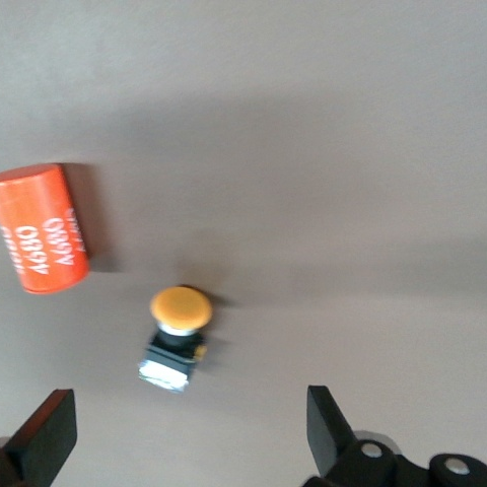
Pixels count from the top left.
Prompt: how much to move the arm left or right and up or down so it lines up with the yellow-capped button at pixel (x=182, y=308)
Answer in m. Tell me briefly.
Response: The offset is 0.014 m to the left and 0.013 m up.

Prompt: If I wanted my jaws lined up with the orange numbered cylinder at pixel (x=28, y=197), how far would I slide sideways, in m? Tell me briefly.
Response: Should be 0.108 m to the left.

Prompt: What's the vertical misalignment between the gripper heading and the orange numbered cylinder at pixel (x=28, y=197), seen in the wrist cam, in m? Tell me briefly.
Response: Go 0.087 m up.

